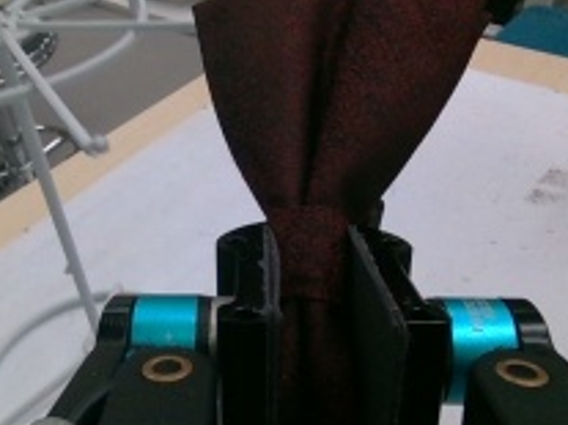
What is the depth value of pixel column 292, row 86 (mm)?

98

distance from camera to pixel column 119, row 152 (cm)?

52.5

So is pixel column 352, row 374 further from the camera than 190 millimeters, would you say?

no

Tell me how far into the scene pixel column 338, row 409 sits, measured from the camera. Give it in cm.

8.5

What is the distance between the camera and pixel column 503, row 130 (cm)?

51.2

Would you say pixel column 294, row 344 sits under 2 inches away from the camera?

no

